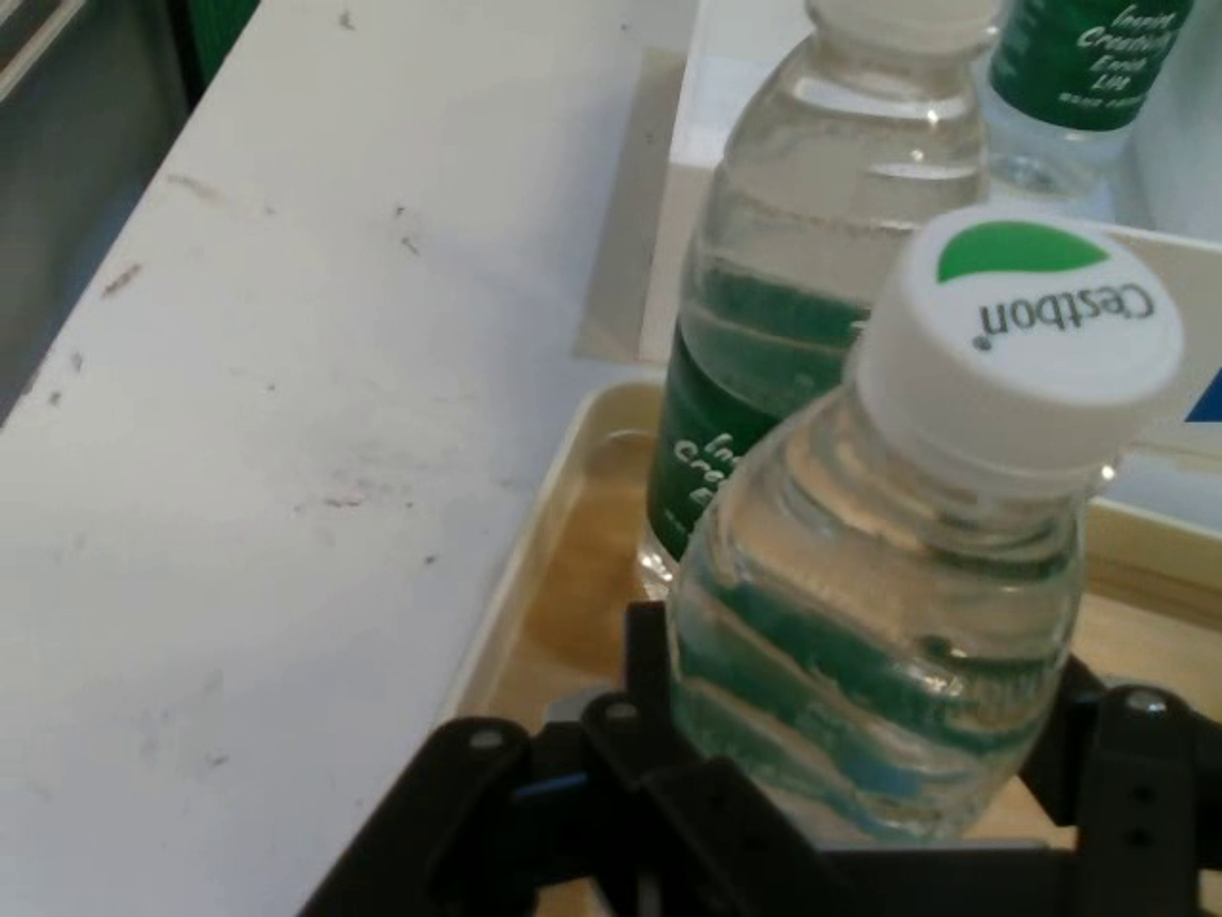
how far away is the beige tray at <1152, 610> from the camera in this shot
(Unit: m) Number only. 0.341
